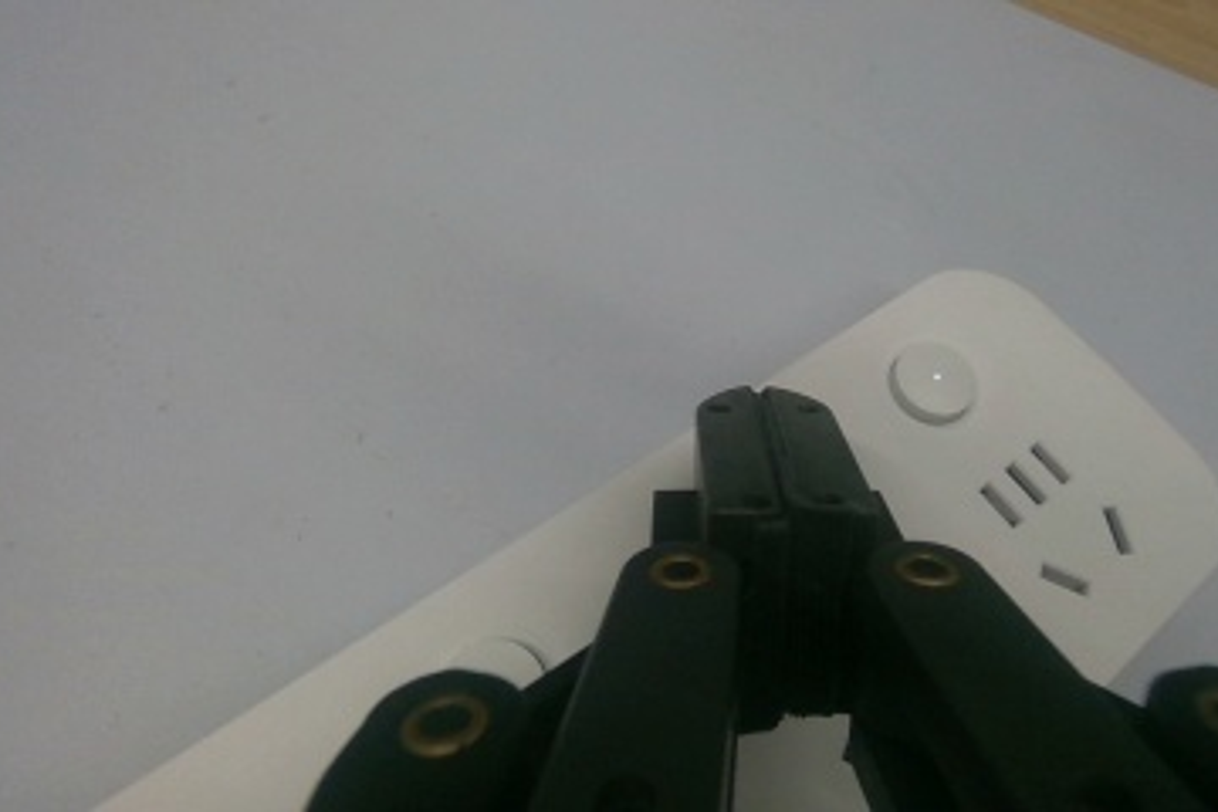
Prompt: Camera-to-round button at <932, 380> range? In cm, please. No need to be exact. Digits only.
Response: 12

Prompt: Along the viewing direction, how far away is the power strip at <1026, 465>? In cm, please. No need to be exact. Digits only.
Response: 12

Prompt: How far would I have to move to get from the power strip at <1026, 465> to the round button at <932, 380> in a straight line? In cm, please. No need to be exact. Digits only.
Response: 2

